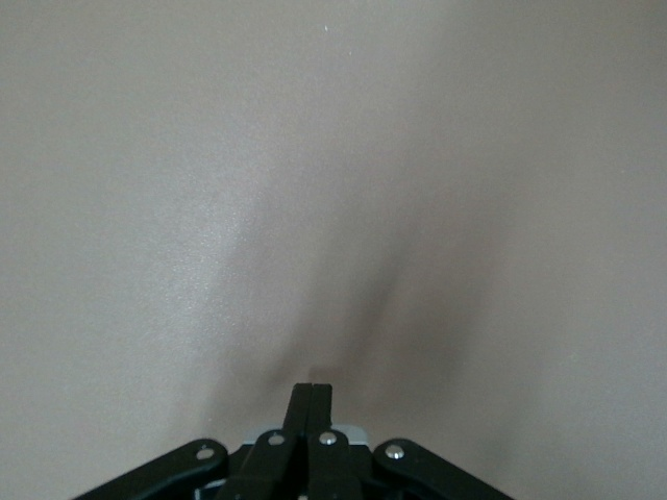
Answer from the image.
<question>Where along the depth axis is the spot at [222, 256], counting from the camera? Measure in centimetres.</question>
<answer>Estimated at 16.8 cm.</answer>
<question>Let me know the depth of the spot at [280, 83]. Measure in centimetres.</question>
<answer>It's about 17.3 cm away.</answer>
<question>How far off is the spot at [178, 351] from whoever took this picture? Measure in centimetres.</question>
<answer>Its depth is about 16.5 cm.</answer>
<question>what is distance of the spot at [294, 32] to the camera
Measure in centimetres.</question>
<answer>I'd say 17.4 cm.</answer>
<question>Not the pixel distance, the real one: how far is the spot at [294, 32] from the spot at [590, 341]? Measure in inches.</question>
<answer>Around 7.5 in, point to point.</answer>
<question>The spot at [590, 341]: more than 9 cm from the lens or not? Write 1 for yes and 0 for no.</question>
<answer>1</answer>
